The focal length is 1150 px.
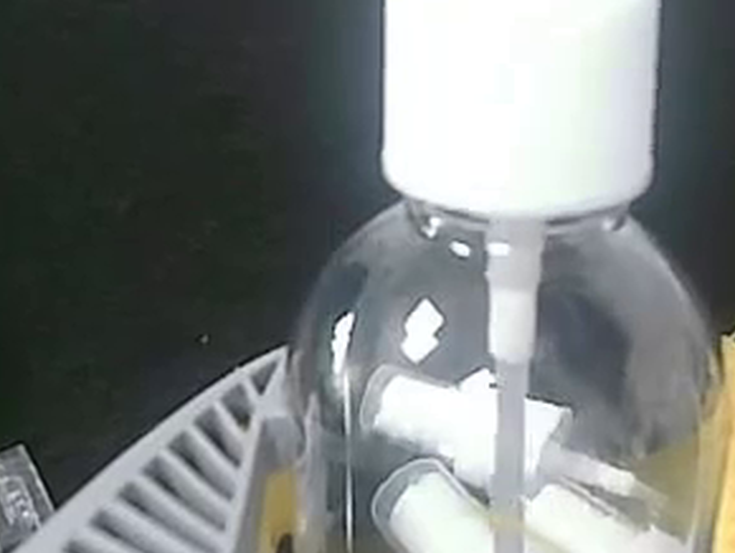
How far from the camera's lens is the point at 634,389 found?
10.3 cm

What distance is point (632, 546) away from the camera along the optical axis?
10.4 cm

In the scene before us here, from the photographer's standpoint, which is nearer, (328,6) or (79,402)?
(79,402)

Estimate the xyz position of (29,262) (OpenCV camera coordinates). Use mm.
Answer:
(-85, -4, 302)

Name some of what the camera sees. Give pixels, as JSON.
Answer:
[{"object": "clear bottle", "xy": [508, 460]}]

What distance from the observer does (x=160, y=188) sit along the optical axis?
31.9 cm

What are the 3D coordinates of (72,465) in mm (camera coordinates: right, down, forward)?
(-62, 40, 254)

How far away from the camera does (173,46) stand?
1.219 feet

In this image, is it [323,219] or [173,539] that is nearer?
[173,539]

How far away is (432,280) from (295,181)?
21.7cm

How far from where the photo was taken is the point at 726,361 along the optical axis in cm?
11.7

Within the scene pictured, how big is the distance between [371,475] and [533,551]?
0.02m

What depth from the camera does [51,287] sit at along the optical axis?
0.29 meters

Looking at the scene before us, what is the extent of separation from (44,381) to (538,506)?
7.56 inches

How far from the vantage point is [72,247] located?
1.000 ft

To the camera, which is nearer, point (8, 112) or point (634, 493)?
point (634, 493)

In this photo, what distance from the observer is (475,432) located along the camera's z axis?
10.1 cm

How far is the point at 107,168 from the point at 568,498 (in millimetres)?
248
